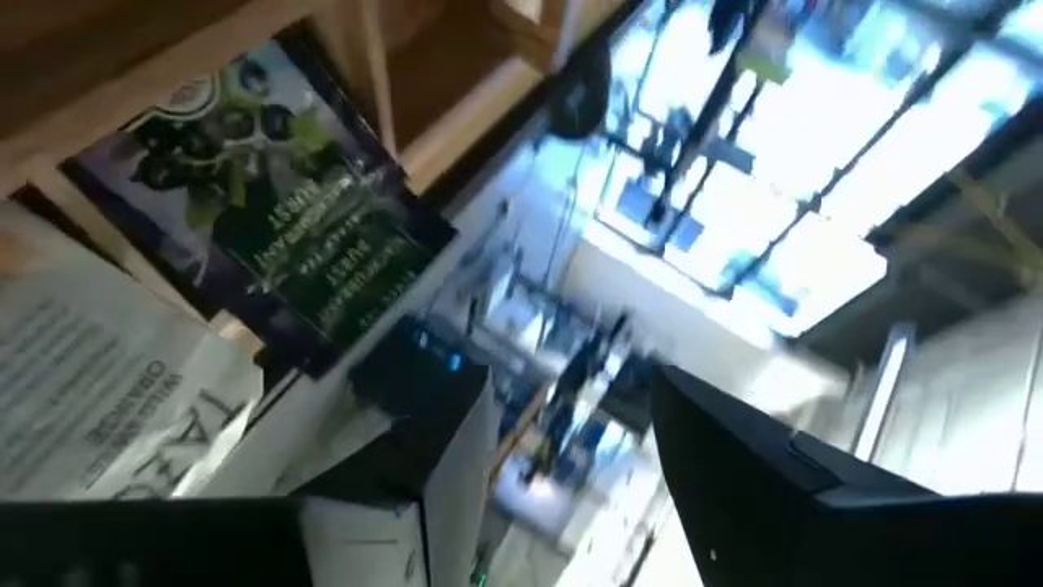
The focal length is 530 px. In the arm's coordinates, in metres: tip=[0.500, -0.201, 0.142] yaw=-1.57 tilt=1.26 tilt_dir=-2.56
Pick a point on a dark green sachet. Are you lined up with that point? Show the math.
Dark green sachet: pixel (279, 212)
Spot straight below the gripper: (218, 169)
Gap right in the image ≈ 0.001 m
Gap up in the image ≈ -0.015 m
Image right, in the arm's axes = (cos(yaw), sin(yaw)) = (cos(-1.57), sin(-1.57)) = (0.001, -1.000)
Image up, in the arm's axes = (-sin(yaw), cos(yaw)) = (1.000, 0.001)
Move = gap right * image right + gap up * image up = 0.001 * (0.001, -1.000) + (-0.015) * (1.000, 0.001) = (-0.015, -0.001) m
Target = tip + move = (0.500, -0.201) + (-0.015, -0.001) = (0.485, -0.202) m
Length of the move = sqrt((-0.015)^2 + (-0.001)^2) = 0.015 m
Lined up (within 0.02 m)? 0.015 < 0.02, so yes
